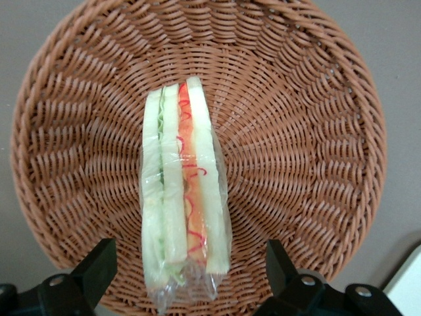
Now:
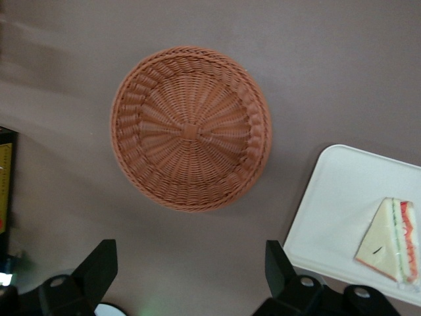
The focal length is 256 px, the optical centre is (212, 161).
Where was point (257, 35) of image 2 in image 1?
[371, 10]
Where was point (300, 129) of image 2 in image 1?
[392, 199]
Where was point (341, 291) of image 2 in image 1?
on the gripper
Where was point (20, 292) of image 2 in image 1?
on the gripper
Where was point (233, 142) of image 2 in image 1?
[276, 201]
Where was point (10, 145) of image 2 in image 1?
out of view
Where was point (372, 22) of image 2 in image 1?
out of view
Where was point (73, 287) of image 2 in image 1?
on the gripper
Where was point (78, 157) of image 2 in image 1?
out of view
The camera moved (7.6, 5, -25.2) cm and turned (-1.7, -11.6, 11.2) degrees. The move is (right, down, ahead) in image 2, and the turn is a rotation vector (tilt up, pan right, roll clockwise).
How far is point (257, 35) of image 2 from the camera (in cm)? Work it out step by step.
Match in image 1: (371, 10)
Lens distortion: small
Corrected for the turn = (371, 10) rotated by (1.7, 11.6, -11.2) degrees = (417, -64)
Shift in x = 417 − 257 = 160 px
Pixels from centre = 417 − 212 = 205 px
Depth = (focal length × move right − pixels from centre × move ahead) ÷ shift = (256 × 7.6 − 205 × (-25.2)) ÷ 160 = (1945.6 − (-5166)) ÷ 160 = 7111.6 ÷ 160 = 44.4 cm
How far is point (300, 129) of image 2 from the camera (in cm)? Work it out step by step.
Match in image 1: (392, 199)
Lens distortion: small
Corrected for the turn = (392, 199) rotated by (1.7, 11.6, -11.2) degrees = (487, 150)
Shift in x = 487 − 300 = 187 px
Pixels from centre = 487 − 212 = 275 px
Depth = (focal length × move right − pixels from centre × move ahead) ÷ shift = (256 × 7.6 − 275 × (-25.2)) ÷ 187 = (1945.6 − (-6930)) ÷ 187 = 8875.6 ÷ 187 = 47.5 cm
